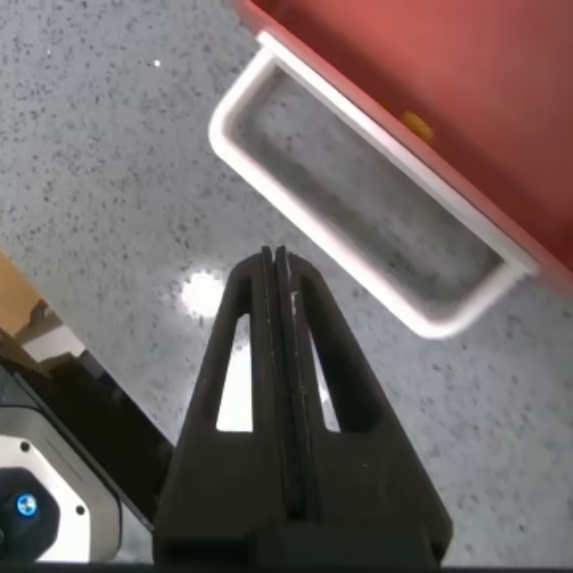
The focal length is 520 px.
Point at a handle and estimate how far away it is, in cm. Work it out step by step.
Position in the image: (443, 325)
Endpoints: (232, 84), (487, 308)
Size in the image = √((487 − 232)² + (308 − 84)²) = 339 px
Physical size ≈ 15.0 cm
Distance = focal length × physical size / size in the image = 520 × 15.0 / 339 = 23.0 cm
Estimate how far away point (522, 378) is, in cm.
25.4
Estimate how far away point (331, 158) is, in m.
0.264
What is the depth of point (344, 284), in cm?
27.0
